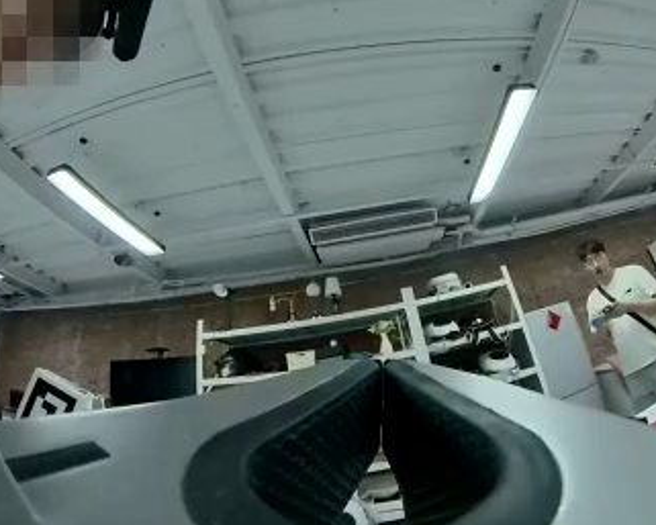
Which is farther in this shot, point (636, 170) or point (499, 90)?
point (636, 170)

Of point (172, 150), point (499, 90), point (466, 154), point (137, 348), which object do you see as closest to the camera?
point (499, 90)

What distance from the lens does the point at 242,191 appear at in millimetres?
2762

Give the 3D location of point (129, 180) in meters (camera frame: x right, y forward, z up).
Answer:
(-1.729, 2.460, 0.644)

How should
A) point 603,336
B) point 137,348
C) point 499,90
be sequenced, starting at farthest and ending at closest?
point 137,348 → point 603,336 → point 499,90

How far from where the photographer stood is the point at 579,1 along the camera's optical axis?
931 millimetres

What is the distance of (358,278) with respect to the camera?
3.749 m

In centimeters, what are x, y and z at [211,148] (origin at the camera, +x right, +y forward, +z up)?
(-90.5, 223.0, 84.0)

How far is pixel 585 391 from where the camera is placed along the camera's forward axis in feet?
7.364

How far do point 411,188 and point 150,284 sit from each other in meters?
3.615

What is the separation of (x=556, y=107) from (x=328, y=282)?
270.2cm

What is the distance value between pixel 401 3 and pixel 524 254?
3329 millimetres

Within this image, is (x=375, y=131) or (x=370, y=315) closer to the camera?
(x=375, y=131)

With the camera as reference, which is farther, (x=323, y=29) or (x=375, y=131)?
(x=375, y=131)

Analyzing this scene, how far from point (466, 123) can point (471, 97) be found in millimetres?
284

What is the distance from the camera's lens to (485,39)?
147.8cm

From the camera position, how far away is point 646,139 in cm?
216.9

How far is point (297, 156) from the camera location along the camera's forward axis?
2.425m

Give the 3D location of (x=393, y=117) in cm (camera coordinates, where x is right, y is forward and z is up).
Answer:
(46.9, 210.3, 107.8)

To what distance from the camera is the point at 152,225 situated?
314.4 centimetres

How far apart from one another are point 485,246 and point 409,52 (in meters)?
2.768

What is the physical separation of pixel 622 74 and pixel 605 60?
1.123 feet

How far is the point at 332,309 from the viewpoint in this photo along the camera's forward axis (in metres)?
3.583
